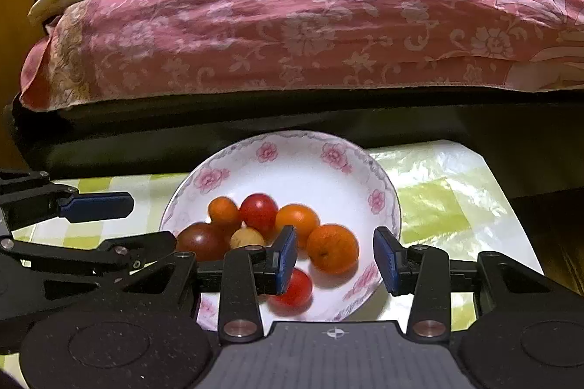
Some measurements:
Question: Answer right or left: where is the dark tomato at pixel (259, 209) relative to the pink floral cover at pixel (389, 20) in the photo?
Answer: left

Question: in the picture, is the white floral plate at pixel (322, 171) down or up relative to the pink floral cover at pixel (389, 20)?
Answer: down

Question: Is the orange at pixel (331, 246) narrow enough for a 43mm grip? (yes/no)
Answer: Yes.

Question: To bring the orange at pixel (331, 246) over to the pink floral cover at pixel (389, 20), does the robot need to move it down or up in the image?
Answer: up

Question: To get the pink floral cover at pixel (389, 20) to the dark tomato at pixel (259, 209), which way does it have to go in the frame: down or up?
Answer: down

